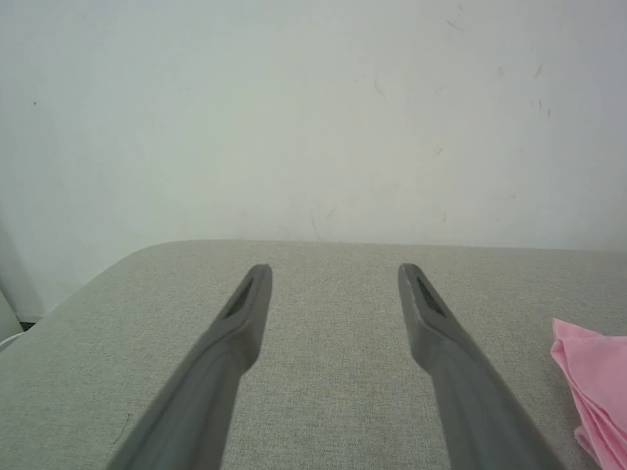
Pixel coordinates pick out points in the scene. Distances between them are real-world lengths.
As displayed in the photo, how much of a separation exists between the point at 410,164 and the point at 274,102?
0.271 m

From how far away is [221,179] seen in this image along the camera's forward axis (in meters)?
0.669

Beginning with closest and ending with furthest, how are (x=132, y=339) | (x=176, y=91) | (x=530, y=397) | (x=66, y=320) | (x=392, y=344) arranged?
(x=530, y=397), (x=392, y=344), (x=132, y=339), (x=66, y=320), (x=176, y=91)

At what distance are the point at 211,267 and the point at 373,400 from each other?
0.972 feet

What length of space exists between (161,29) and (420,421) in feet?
2.242

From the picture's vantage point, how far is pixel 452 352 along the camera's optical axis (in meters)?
0.068

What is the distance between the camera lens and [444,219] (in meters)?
0.629

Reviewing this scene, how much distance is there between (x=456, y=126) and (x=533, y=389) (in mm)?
464

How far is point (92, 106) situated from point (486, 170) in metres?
0.754

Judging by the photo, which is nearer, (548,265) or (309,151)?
(548,265)

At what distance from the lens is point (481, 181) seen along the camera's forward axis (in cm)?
58.6

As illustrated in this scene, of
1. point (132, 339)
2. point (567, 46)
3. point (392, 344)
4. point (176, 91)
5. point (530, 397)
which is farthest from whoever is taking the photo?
point (176, 91)

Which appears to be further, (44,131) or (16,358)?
(44,131)

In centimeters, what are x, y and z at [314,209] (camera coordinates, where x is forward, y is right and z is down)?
(66.5, 0.3, -5.1)

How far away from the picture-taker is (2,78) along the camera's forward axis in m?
0.650

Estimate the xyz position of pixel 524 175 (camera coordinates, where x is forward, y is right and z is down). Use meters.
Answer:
(0.569, 0.398, -0.113)

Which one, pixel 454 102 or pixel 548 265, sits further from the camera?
pixel 454 102

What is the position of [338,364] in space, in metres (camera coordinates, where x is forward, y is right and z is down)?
(0.265, 0.021, 0.110)

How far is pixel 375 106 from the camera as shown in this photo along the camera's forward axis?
0.564 metres

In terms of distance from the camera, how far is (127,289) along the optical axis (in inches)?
16.58

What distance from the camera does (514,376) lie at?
0.775 ft

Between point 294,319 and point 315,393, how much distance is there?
9.1cm

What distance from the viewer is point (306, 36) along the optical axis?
53.9cm
